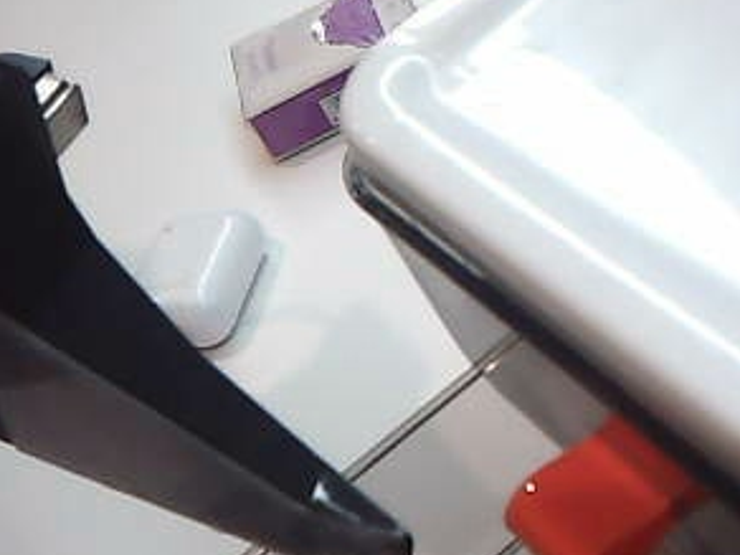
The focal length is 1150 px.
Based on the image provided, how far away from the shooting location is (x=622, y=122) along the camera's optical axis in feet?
0.443

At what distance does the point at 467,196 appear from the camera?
0.451 feet

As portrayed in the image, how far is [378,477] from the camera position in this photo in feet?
1.061

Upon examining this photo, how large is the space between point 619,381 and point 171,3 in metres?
0.515

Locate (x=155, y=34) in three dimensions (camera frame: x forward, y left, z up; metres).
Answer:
(0.580, 0.103, 0.118)

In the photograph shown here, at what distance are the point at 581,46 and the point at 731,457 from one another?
0.211ft

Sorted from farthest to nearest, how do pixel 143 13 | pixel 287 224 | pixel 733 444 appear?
pixel 143 13
pixel 287 224
pixel 733 444

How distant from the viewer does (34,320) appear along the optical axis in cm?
15.7

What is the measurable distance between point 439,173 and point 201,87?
398mm

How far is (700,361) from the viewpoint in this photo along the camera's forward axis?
107 mm

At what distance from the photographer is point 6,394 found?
16.0 cm

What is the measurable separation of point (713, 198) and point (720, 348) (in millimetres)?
21

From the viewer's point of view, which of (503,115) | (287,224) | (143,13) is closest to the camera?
(503,115)

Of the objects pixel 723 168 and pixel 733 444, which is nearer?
pixel 733 444

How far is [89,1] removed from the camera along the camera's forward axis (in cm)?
63.9

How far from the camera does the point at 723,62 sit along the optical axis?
13.5cm

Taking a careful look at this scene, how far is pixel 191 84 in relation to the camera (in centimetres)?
52.9

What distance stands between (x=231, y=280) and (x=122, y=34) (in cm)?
24.6

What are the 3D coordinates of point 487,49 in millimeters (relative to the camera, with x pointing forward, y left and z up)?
(156, -16, 31)

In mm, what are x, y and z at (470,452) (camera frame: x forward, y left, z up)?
(315, -28, -48)

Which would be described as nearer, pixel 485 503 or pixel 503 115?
pixel 503 115

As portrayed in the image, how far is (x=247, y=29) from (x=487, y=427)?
0.941ft

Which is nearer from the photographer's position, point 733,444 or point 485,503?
point 733,444
